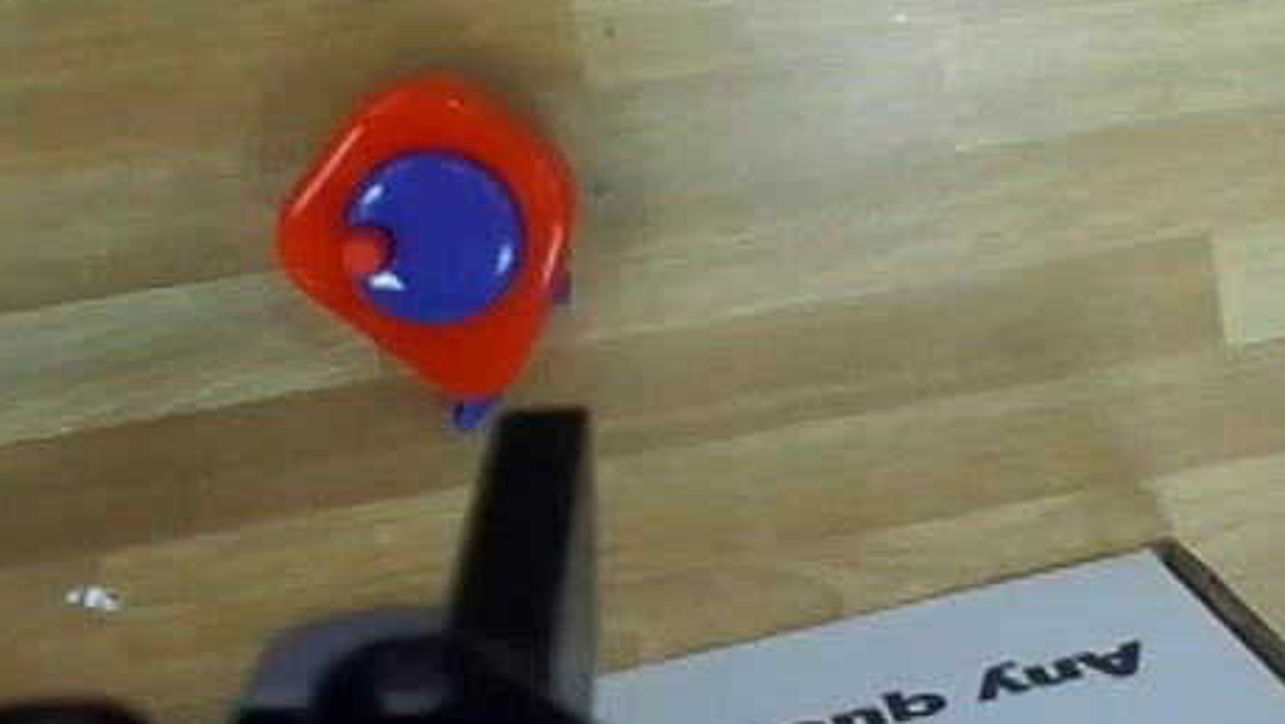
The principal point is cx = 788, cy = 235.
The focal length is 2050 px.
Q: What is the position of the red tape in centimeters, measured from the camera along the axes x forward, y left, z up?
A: (39.7, 6.7, 0.1)
